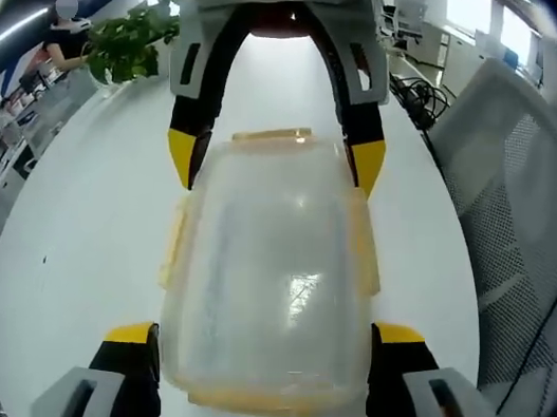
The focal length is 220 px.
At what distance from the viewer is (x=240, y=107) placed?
0.333m

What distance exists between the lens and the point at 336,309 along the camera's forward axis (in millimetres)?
140

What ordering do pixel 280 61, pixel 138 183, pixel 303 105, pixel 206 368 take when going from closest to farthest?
1. pixel 206 368
2. pixel 138 183
3. pixel 303 105
4. pixel 280 61

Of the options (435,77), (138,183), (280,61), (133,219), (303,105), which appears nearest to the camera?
(133,219)

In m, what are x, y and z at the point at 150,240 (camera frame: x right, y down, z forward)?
(-0.142, 0.033, 0.219)

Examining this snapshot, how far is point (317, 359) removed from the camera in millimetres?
124

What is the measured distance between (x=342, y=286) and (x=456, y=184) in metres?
0.205

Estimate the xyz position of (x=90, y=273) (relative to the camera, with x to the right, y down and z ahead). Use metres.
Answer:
(-0.247, 0.081, 0.206)

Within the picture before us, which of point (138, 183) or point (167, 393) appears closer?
point (167, 393)

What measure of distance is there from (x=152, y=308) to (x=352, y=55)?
0.836ft

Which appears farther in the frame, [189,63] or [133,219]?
[133,219]

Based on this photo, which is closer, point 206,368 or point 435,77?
point 206,368

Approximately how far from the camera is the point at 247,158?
0.205 metres

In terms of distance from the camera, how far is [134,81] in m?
0.626

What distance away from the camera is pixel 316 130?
274 millimetres

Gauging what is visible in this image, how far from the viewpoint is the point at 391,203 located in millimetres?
202

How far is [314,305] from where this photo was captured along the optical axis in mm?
144

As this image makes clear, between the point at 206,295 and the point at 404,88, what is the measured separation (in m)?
0.702

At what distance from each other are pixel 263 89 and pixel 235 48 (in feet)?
0.903

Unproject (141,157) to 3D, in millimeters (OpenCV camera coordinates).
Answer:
(-223, -86, 310)

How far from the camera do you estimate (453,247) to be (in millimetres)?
165

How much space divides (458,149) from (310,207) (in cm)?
21.7

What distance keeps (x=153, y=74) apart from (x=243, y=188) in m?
0.555
